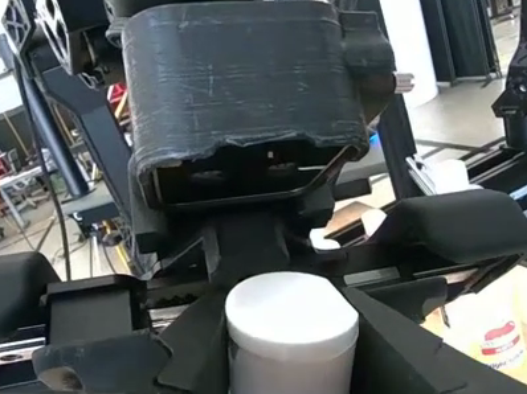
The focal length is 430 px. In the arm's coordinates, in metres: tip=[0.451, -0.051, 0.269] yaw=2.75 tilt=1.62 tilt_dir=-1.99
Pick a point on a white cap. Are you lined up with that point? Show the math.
White cap: pixel (290, 314)
Spot straight below the gripper: (285, 304)
Offset right in the image ≈ 0.003 m
Offset up in the image ≈ -0.019 m
Image right, in the arm's axes = (cos(yaw), sin(yaw)) = (cos(2.75), sin(2.75)) = (-0.924, 0.382)
Image up, in the arm's axes = (-sin(yaw), cos(yaw)) = (-0.382, -0.924)
Move = offset right * image right + offset up * image up = 0.003 * (-0.924, 0.382) + (-0.019) * (-0.382, -0.924) = (0.004, 0.019) m
Target = tip + move = (0.451, -0.051) + (0.004, 0.019) = (0.455, -0.032) m
Length of the move = sqrt(0.004^2 + 0.019^2) = 0.019 m
Lined up (within 0.02 m)? 0.019 < 0.02, so yes
